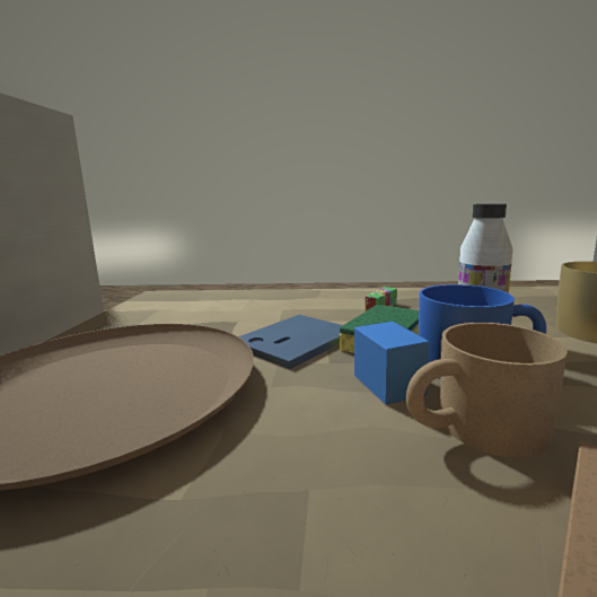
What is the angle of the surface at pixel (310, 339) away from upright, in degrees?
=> 90
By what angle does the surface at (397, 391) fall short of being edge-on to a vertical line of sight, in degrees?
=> 0
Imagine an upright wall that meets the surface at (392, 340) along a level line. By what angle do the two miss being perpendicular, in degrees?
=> 0
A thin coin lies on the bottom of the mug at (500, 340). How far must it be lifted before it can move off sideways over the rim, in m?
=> 0.05
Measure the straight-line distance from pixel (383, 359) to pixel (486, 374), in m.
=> 0.08
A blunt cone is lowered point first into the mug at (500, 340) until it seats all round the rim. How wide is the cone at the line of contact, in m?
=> 0.07
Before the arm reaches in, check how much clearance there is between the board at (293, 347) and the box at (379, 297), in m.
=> 0.08
